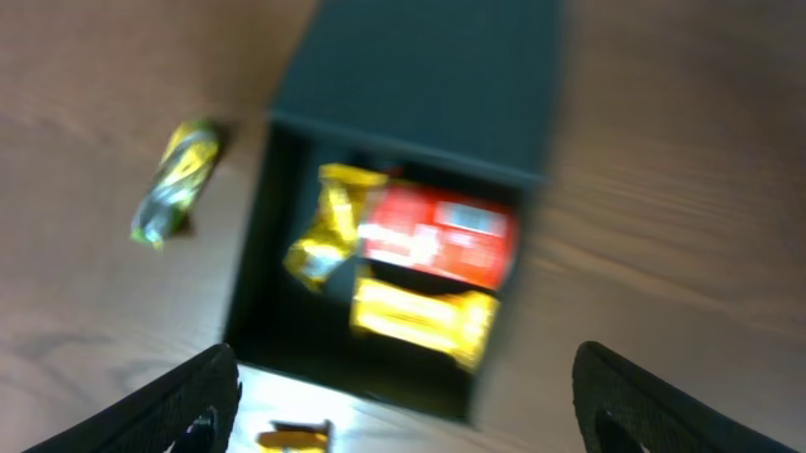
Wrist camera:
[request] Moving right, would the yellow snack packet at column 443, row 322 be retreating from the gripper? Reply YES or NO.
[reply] YES
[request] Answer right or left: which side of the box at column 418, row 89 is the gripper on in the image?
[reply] left
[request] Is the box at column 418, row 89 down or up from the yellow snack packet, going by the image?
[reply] up
